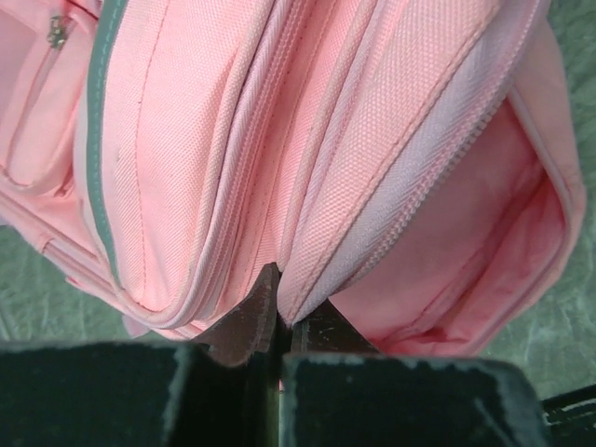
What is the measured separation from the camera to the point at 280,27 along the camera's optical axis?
0.121 metres

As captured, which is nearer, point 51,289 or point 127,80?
point 127,80

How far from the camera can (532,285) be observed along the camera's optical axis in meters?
0.248

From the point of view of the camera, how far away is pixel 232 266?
0.157 m

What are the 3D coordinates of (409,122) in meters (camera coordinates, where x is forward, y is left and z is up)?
(0.088, -0.025, 0.022)

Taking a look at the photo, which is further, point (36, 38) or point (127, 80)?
point (36, 38)

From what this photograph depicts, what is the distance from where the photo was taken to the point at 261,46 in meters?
0.123

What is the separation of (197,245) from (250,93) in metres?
0.055

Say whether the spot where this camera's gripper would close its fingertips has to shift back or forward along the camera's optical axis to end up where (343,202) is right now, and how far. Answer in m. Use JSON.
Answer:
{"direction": "back", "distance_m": 0.054}

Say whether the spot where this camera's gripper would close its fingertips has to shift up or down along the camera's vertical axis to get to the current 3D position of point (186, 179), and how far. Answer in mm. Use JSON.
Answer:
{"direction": "up", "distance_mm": 34}

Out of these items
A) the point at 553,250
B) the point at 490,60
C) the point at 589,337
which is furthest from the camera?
the point at 589,337

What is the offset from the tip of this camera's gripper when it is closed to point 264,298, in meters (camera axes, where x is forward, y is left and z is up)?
(-0.043, 0.008, -0.001)

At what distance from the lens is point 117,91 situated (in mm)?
151

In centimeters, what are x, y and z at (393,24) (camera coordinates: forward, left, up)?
(8.9, -2.1, 4.4)

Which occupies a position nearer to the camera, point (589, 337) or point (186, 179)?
point (186, 179)

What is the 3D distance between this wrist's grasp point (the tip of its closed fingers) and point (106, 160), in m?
0.086

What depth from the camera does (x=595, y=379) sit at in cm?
29.5

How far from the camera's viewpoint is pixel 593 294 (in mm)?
292

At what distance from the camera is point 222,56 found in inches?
4.98

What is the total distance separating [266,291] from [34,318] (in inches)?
17.00

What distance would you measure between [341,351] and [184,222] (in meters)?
0.090

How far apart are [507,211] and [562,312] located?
10.7cm

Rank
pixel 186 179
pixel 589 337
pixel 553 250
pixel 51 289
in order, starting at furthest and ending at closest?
pixel 51 289, pixel 589 337, pixel 553 250, pixel 186 179

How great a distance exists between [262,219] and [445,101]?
8.3 centimetres

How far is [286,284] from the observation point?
0.103 m

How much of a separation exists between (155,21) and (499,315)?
25.6cm

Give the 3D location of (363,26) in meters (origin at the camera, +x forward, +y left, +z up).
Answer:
(0.098, -0.016, 0.048)
